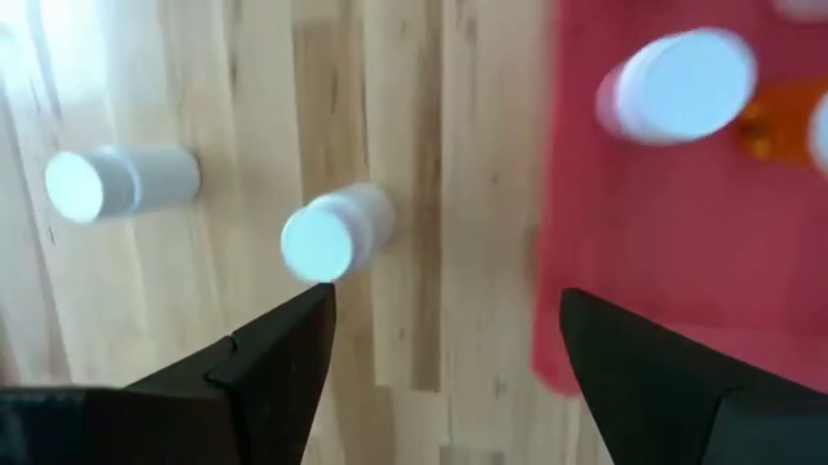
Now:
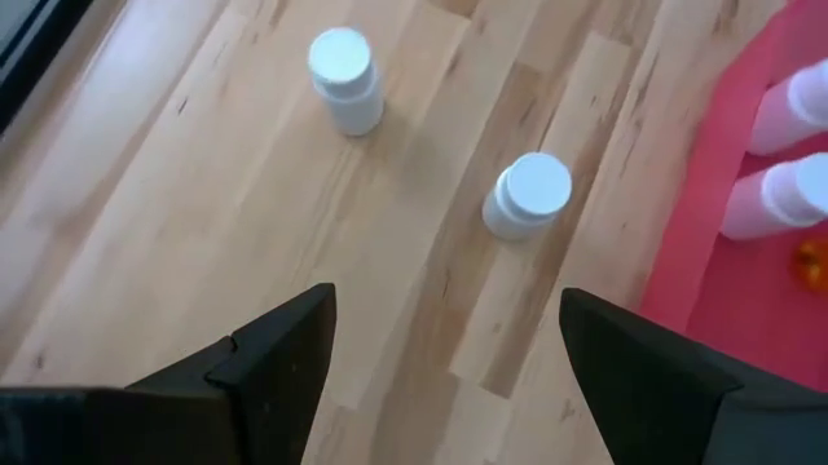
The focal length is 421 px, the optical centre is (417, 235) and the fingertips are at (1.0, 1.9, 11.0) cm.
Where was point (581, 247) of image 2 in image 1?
[453, 221]
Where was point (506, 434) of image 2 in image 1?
[450, 420]
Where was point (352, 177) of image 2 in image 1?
[211, 241]
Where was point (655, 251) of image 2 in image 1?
[541, 193]
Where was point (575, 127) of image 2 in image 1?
[394, 83]
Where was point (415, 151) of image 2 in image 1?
[247, 186]
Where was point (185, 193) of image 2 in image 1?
[103, 309]
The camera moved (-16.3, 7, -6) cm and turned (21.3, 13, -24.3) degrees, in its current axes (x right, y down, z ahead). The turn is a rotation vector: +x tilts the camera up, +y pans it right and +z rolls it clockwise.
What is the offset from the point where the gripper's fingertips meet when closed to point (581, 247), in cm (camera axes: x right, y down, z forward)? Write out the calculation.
In image 1: (453, 221)
Lens distortion: small
Without the rotation = (453, 221) rotated by (-21.3, -13, 24.3) degrees = (326, 376)
Disparity in x = 326 - 581 = -255 px
Pixels from centre = 326 - 417 = -91 px
Depth = (focal length * move right - pixels from centre * move ahead) / disparity = (421 * (-16.3) - (-91) * (-6)) / (-255) = (-6862.3 - 546) / (-255) = -7408.3 / (-255) = 29.1 cm
Right of the camera = (x - centre x) * depth / focal length = (581 - 417) * 29.1 / 421 = 11.3 cm
Down from the camera = (y - centre y) * depth / focal length = (247 - 235) * 29.1 / 421 = 0.8 cm
From the fingertips = (right, down, depth) - fingertips = (11.3, 0.8, 29.1) - (1.0, 1.9, 11.0) = (10.3, -1.1, 18.1) cm
Between the fingers? no
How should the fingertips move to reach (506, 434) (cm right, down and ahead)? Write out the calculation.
In image 1: (450, 420)
Lens distortion: small
Without the rotation = (450, 420) rotated by (-21.3, -13, 24.3) degrees = (204, 636)
Disparity in x = 204 - 506 = -302 px
Pixels from centre = 204 - 417 = -213 px
Depth = (focal length * move right - pixels from centre * move ahead) / disparity = (421 * (-16.3) - (-213) * (-6)) / (-302) = (-6862.3 - 1278) / (-302) = -8140.3 / (-302) = 27.0 cm
Right of the camera ≈ 5.8 cm
Down from the camera ≈ 12.9 cm
From the fingertips = (right, down, depth) - fingertips = (5.8, 12.9, 27.0) - (1.0, 1.9, 11.0) = (4.8, 11.0, 16.0) cm
Between the fingers? no
